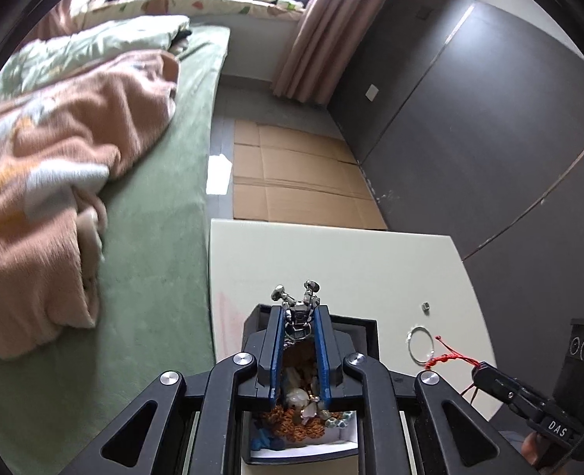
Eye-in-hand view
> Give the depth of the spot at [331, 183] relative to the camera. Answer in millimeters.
The camera is 1093 mm from the spot at [331, 183].
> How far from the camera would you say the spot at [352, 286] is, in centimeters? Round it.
27 cm, roughly.
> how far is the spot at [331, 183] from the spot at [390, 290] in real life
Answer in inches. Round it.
Just about 34 in.
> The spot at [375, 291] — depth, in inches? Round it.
I'd say 11 in.
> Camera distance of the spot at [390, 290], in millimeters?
Depth: 287 mm.
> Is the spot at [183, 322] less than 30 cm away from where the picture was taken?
Yep.
